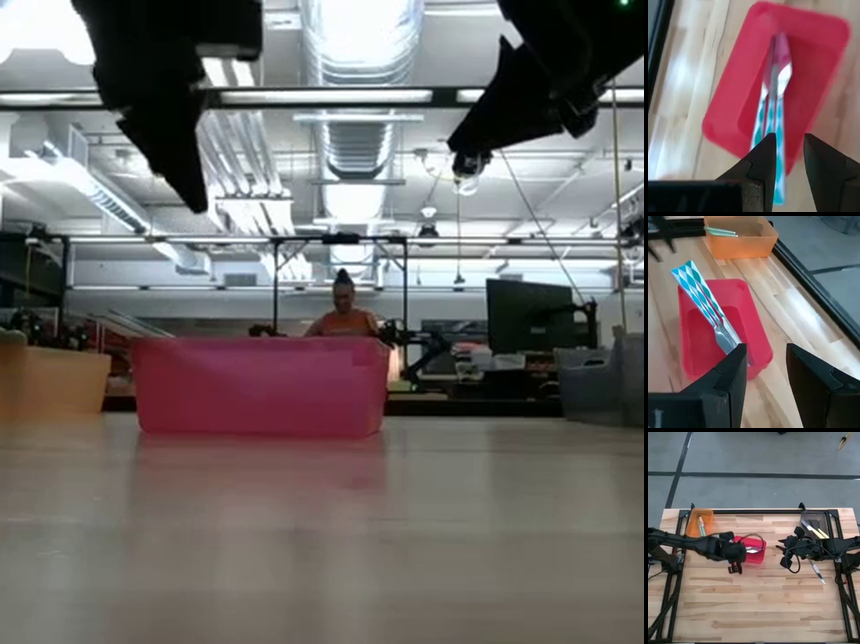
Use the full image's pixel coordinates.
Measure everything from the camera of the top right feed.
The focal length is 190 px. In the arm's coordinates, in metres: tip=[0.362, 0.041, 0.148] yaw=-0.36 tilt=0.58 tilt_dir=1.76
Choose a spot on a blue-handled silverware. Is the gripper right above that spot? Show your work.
Blue-handled silverware: at (772, 117)
Going straight down, the gripper lands at: (819, 136)
Gap right in the picture: about -0.048 m
Gap up in the picture: about 0.023 m
Picture right, in the arm's axes = (cos(yaw), sin(yaw)) = (cos(-0.36), sin(-0.36)) = (0.936, -0.352)
Picture up, in the arm's axes = (-sin(yaw), cos(yaw)) = (0.352, 0.936)
Move = gap right * picture right + gap up * picture up = -0.048 * (0.936, -0.352) + 0.023 * (0.352, 0.936) = (-0.037, 0.038) m
Target = tip + move = (0.362, 0.041) + (-0.037, 0.038) = (0.325, 0.079) m
Distance to move = sqrt((-0.037)^2 + 0.038^2) = 0.053 m
Lined up (within 0.02 m)? 0.053 >= 0.02, so no
